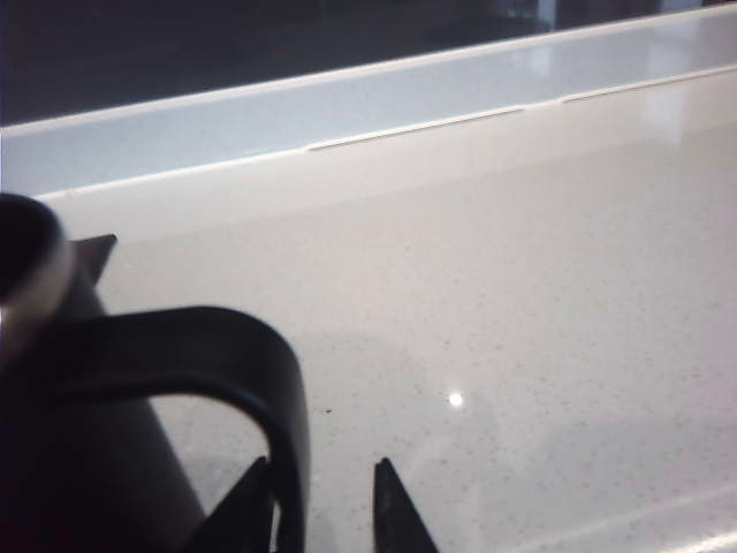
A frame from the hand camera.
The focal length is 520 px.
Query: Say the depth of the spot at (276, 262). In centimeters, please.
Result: About 29.6 cm.
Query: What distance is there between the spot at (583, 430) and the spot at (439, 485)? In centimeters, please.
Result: About 5.3 cm.
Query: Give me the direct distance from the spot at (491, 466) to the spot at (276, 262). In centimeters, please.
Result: About 17.2 cm.
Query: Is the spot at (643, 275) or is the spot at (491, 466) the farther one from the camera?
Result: The spot at (643, 275).
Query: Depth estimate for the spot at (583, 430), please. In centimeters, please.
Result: About 17.7 cm.
